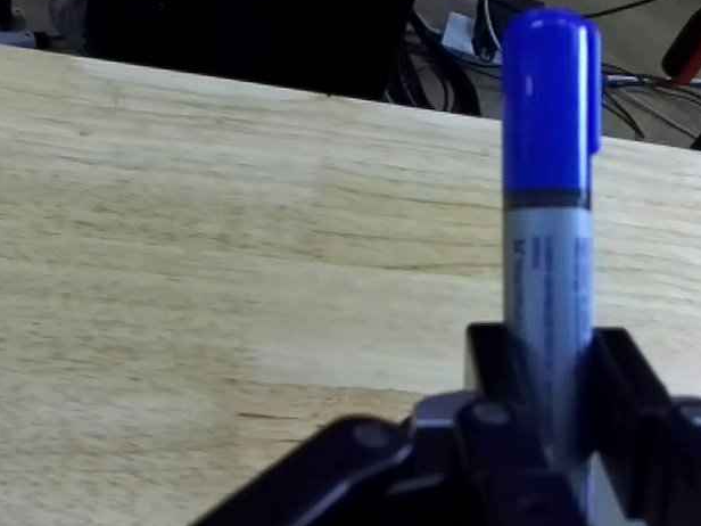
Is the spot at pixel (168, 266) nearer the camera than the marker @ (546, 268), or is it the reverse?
It's the marker @ (546, 268).
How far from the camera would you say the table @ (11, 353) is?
That's 26.4 centimeters.
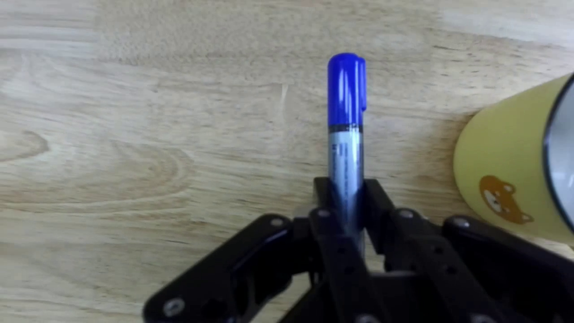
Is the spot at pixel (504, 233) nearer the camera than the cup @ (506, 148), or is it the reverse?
It's the spot at pixel (504, 233).
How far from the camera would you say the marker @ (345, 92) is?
That's 16.2 centimeters.
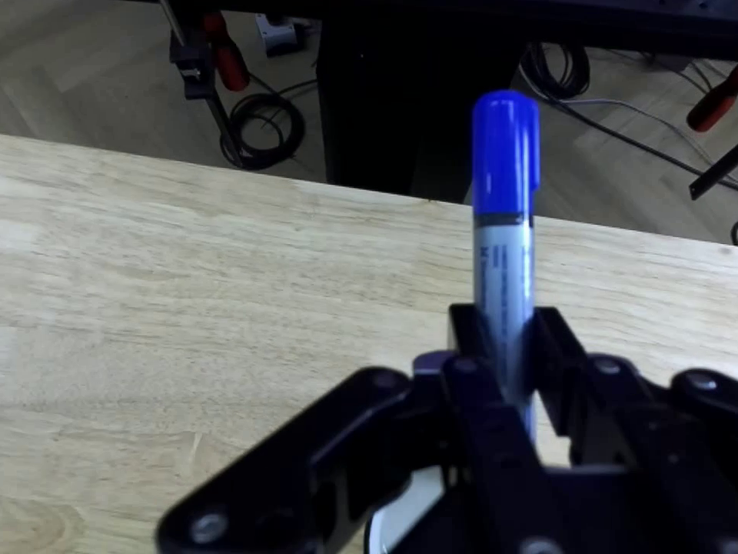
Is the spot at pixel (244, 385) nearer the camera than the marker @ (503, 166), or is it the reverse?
It's the marker @ (503, 166).
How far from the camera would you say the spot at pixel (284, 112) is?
That's 122.7 centimeters.
